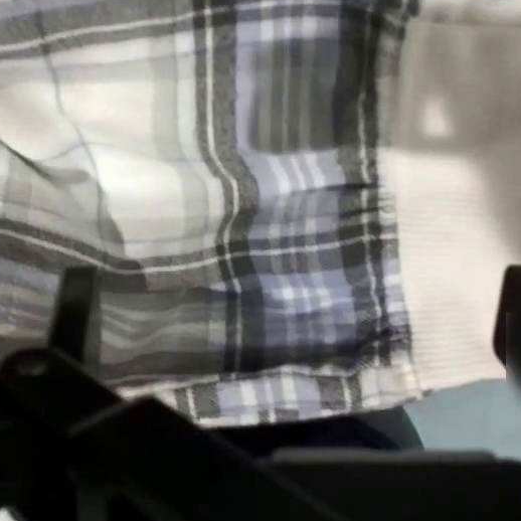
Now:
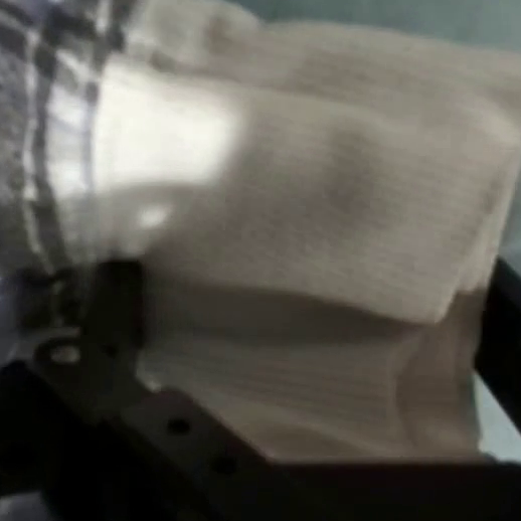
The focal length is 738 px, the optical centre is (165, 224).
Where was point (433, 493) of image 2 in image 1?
on the gripper
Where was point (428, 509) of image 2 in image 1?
on the gripper
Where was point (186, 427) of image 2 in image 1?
on the gripper
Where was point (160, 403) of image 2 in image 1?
on the gripper
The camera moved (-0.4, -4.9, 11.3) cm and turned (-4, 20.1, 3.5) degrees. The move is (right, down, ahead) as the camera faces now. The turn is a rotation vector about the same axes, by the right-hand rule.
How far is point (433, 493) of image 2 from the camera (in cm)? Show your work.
Same point in image 1: it moves with the camera, so can't triangulate
Depth by eye ≈ 9.1 cm
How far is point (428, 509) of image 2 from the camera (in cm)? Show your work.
Same point in image 1: it moves with the camera, so can't triangulate
Depth by eye ≈ 8.8 cm
